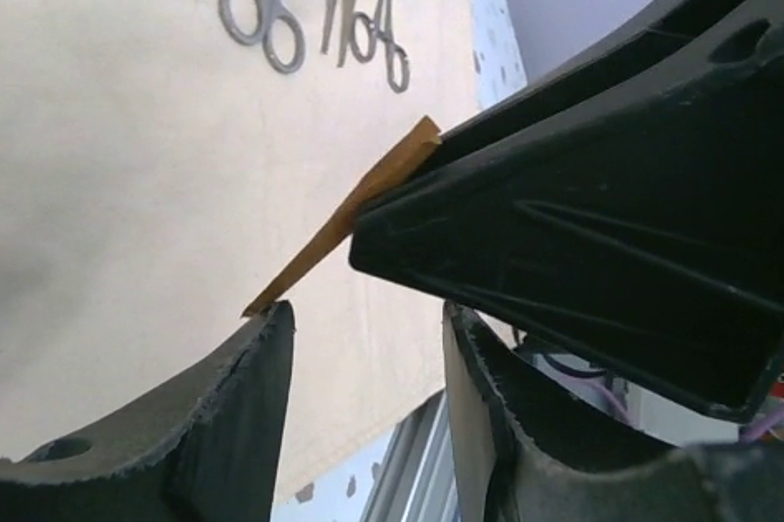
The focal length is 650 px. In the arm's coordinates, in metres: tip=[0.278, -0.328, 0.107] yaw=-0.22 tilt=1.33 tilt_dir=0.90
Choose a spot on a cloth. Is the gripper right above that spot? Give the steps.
Cloth: at (93, 171)
Where the gripper would land: (369, 309)
Offset right in the image ≈ -0.007 m
Offset up in the image ≈ 0.044 m
Image right, in the arm's axes = (cos(yaw), sin(yaw)) = (cos(-0.22), sin(-0.22)) = (0.976, -0.218)
Image up, in the arm's axes = (-sin(yaw), cos(yaw)) = (0.218, 0.976)
Move = offset right × image right + offset up × image up = -0.007 × (0.976, -0.218) + 0.044 × (0.218, 0.976) = (0.003, 0.044) m
Goal = tip + move = (0.278, -0.328) + (0.003, 0.044) = (0.281, -0.284) m
Distance to move = √(0.003² + 0.044²) = 0.044 m
Lined up (within 0.02 m)? 0.044 ≥ 0.02, so no
